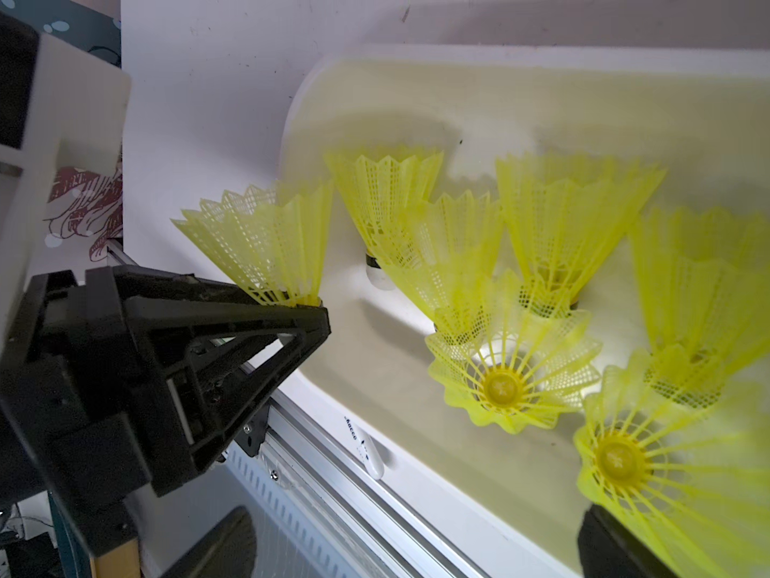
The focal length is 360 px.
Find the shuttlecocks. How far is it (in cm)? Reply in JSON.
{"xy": [566, 216], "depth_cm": 14.9}
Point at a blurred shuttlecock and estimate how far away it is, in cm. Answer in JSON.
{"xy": [649, 479], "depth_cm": 14.1}
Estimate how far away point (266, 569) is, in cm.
38.4
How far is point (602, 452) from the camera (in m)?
0.155
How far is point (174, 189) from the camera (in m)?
0.393
